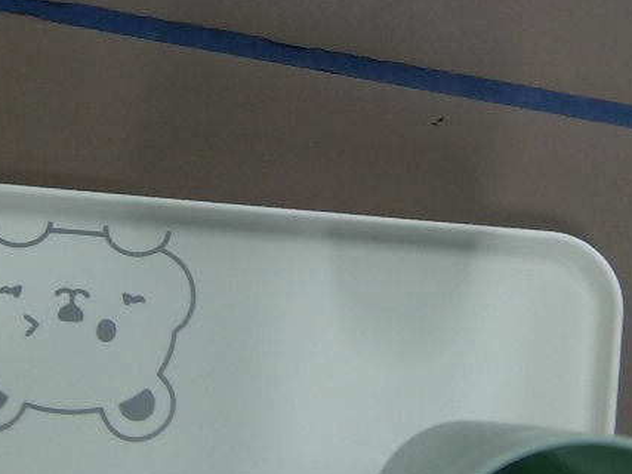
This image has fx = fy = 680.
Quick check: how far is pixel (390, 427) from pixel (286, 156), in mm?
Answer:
127 mm
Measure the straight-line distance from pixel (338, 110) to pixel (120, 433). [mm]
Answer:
168 mm
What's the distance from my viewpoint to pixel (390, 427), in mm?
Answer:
304 mm
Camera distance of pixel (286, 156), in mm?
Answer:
298 mm
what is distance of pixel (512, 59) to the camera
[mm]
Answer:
304 mm
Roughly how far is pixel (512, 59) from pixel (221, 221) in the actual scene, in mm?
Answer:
148 mm
